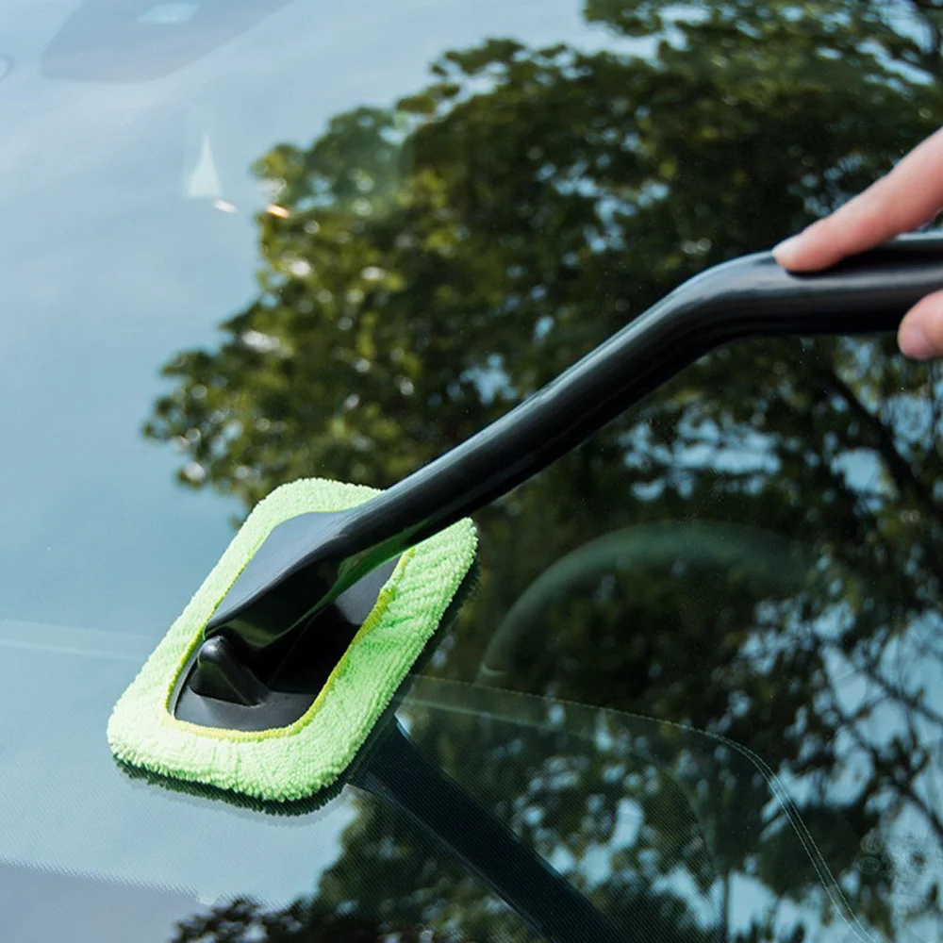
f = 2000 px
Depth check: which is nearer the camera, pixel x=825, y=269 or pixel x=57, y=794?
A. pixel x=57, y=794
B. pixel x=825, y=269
B
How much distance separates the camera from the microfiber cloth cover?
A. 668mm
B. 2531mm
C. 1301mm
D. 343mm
A
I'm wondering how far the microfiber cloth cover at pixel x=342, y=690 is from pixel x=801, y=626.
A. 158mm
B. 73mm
A
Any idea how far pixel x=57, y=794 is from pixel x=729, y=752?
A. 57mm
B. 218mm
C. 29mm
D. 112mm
B
